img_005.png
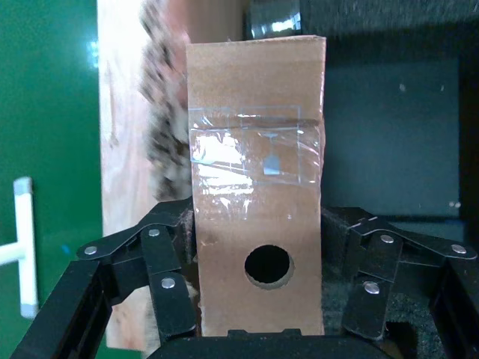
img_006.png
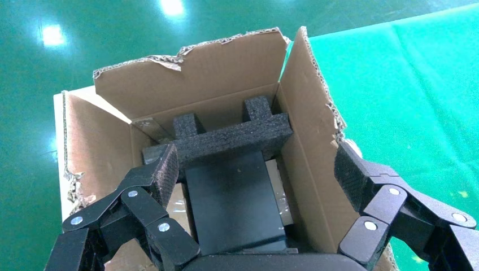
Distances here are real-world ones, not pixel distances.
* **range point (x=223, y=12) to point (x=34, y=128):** 44 cm
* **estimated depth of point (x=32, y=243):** 44 cm
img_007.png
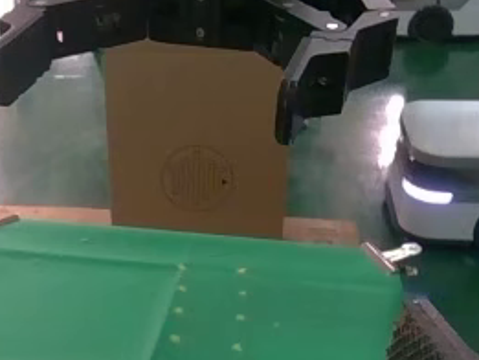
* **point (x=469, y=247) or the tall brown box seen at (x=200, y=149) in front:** the tall brown box seen at (x=200, y=149)
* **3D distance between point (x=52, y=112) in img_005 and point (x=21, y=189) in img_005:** 12 cm
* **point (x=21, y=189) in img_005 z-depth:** 43 cm
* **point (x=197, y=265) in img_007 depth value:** 105 cm
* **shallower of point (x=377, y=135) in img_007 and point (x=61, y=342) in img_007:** point (x=61, y=342) in img_007
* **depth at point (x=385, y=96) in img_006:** 48 cm
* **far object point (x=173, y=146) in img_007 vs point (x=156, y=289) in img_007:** point (x=173, y=146) in img_007
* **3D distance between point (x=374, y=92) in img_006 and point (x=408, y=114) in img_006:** 8 cm
